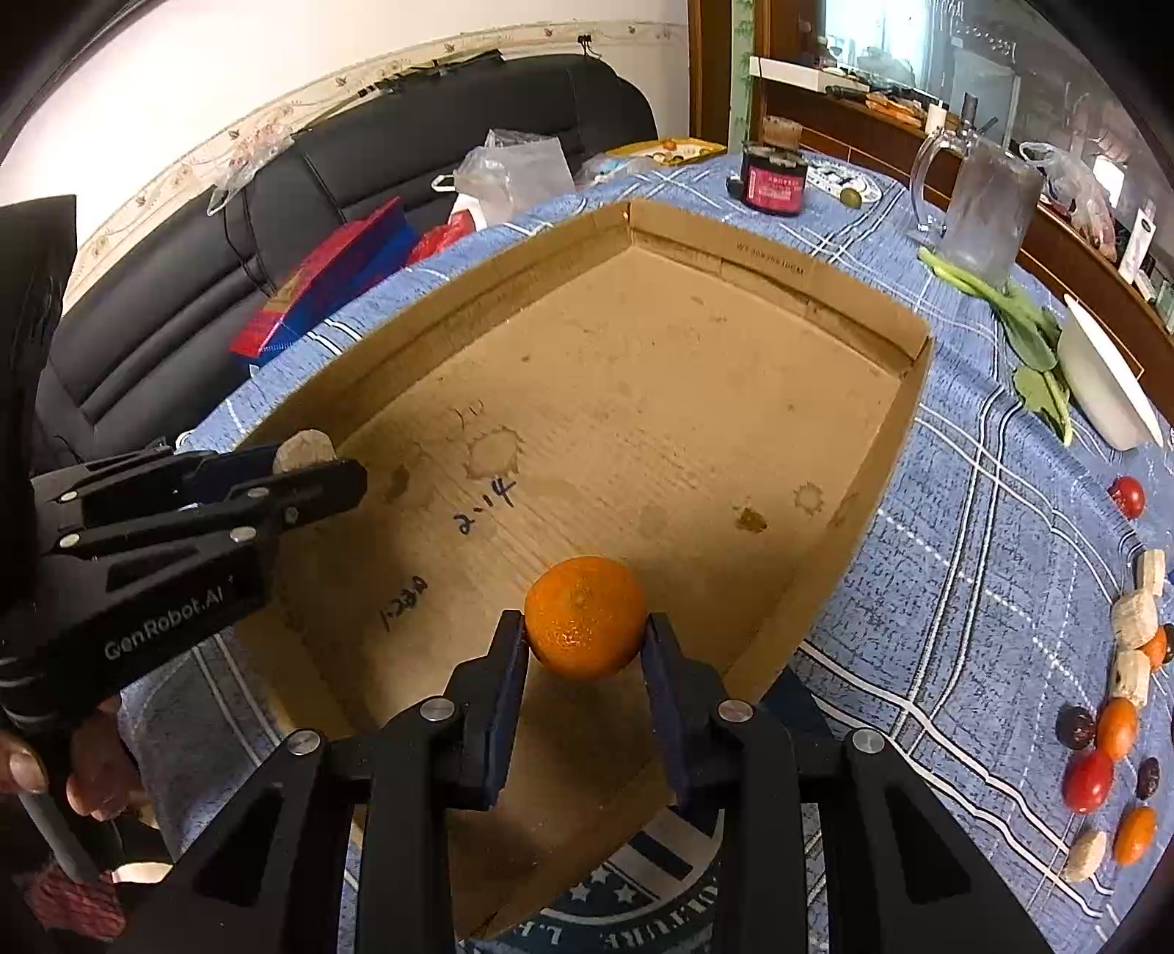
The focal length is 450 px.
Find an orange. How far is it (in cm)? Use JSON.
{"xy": [585, 610], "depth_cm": 11.1}
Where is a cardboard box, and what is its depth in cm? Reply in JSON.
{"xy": [679, 395], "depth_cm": 19.3}
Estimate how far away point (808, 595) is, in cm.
12.2
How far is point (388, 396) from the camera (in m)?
0.207
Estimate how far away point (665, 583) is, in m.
0.150
